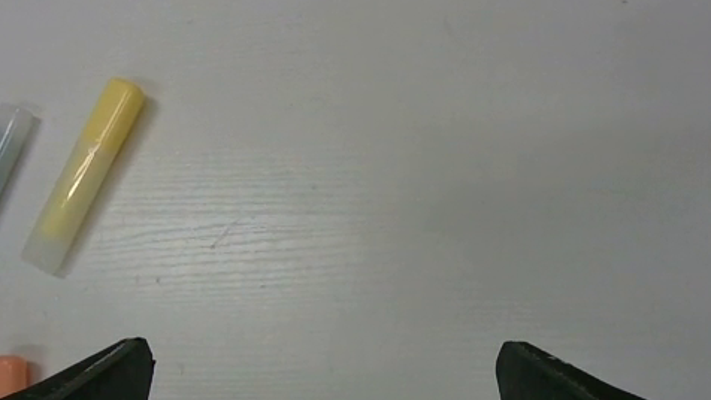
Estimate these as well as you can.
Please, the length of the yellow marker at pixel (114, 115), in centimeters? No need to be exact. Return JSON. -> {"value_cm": 12}
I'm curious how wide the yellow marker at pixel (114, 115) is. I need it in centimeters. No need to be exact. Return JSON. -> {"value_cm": 2}
